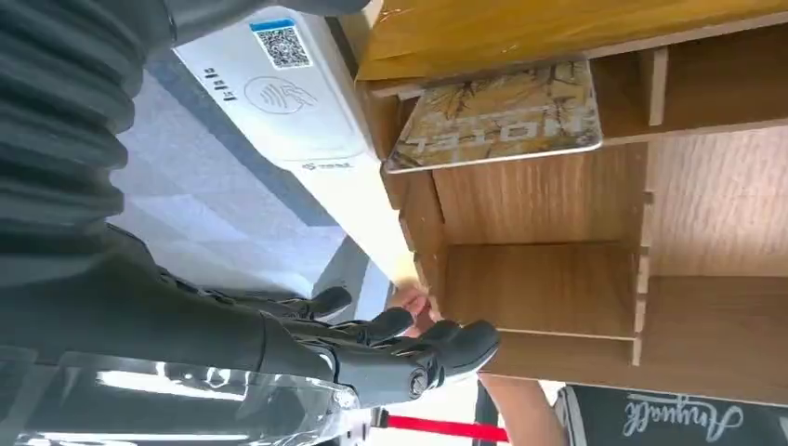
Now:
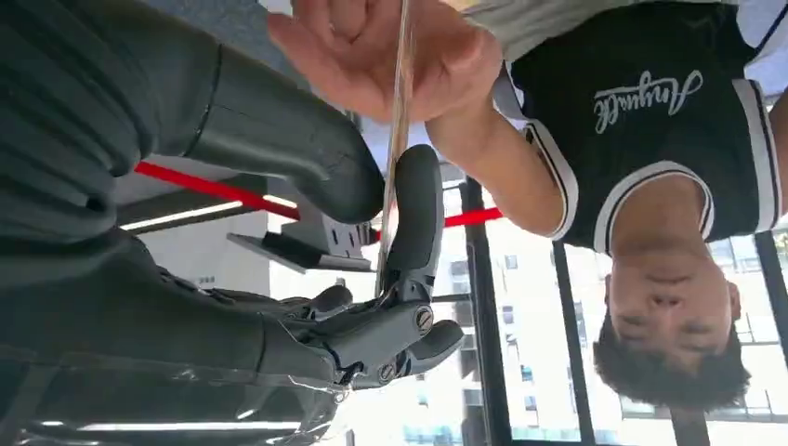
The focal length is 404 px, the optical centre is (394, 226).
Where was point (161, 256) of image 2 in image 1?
hidden
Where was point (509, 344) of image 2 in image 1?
out of view
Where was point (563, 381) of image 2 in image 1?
out of view
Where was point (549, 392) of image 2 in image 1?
out of view
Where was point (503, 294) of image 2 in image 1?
out of view
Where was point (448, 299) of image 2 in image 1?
out of view
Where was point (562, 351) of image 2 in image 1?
out of view
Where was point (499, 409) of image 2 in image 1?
out of view
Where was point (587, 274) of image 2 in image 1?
out of view
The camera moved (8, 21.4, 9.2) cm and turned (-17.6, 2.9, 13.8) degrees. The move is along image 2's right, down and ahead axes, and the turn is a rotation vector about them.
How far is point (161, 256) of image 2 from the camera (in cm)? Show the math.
In image 1: hidden, so can't triangulate
Depth by eye ≈ 353.0 cm
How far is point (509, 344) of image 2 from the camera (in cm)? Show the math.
In image 1: out of view, so can't triangulate
Depth by eye ≈ 316.1 cm
